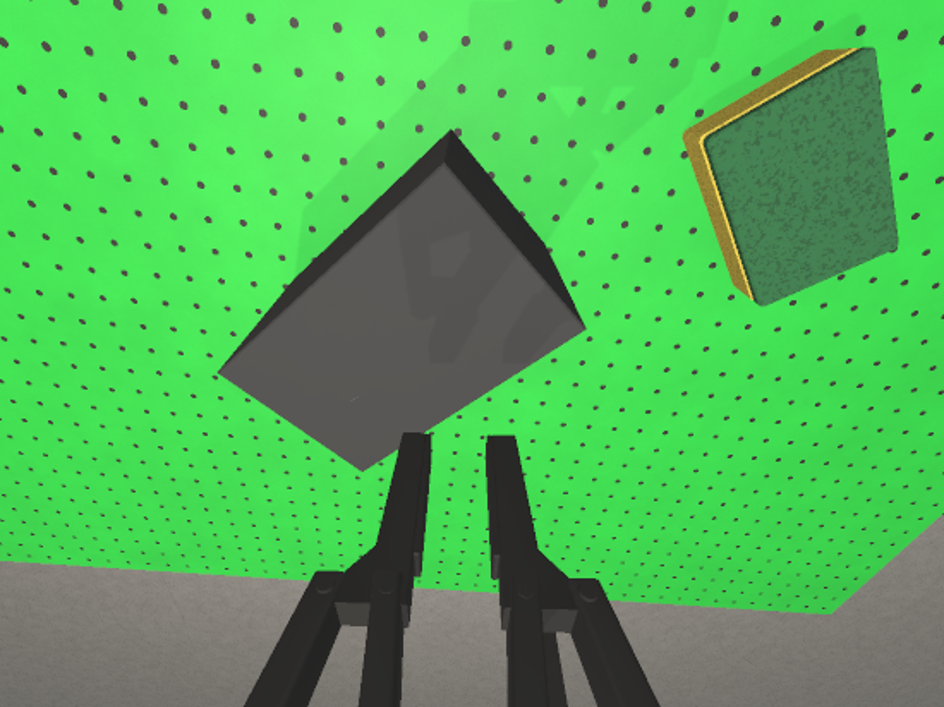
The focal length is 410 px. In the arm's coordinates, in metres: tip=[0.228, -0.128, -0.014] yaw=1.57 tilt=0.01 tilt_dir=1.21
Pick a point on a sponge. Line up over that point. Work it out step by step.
Sponge: pixel (798, 175)
Spot straight below the gripper: (459, 382)
Offset right in the picture ≈ 0.160 m
Offset up in the picture ≈ 0.075 m
Picture right, in the arm's axes = (cos(yaw), sin(yaw)) = (cos(1.57), sin(1.57)) = (0.001, 1.000)
Picture up, in the arm's axes = (-sin(yaw), cos(yaw)) = (-1.000, 0.001)
Move = offset right × picture right + offset up × picture up = 0.160 × (0.001, 1.000) + 0.075 × (-1.000, 0.001) = (-0.075, 0.160) m
New position = tip + move = (0.228, -0.128) + (-0.075, 0.160) = (0.153, 0.032) m
Length of the move = √((-0.075)² + 0.160²) = 0.177 m
Lined up before moving (within 0.02 m)? 0.177 ≥ 0.02, so no
